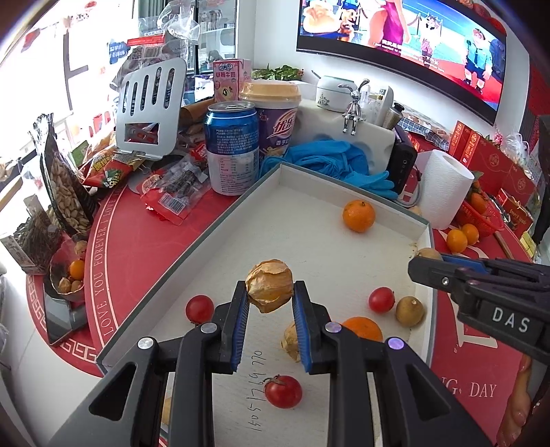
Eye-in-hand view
1. What depth does the camera see the tray at?
[1] 54 millimetres
[2] 195 millimetres
[3] 371 millimetres
[4] 103 millimetres
2
2. How broad is the husked berry? A rough figure will do.
24 millimetres
3. I want to know how far the husked berry is from the camera.
[1] 64 millimetres
[2] 103 millimetres
[3] 166 millimetres
[4] 40 millimetres
2
4. In this picture, how far from the camera is the cherry tomato?
[1] 101 millimetres
[2] 48 millimetres
1
